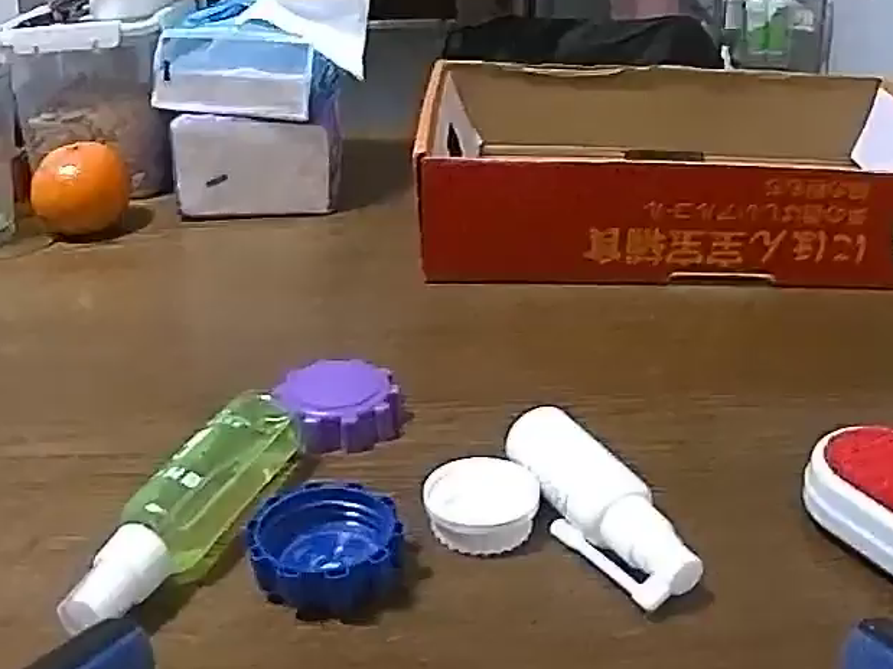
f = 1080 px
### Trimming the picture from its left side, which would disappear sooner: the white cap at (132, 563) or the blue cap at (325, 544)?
the white cap

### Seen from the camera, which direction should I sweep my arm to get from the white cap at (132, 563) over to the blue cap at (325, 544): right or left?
right

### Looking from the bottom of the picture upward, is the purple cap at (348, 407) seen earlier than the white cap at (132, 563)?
no

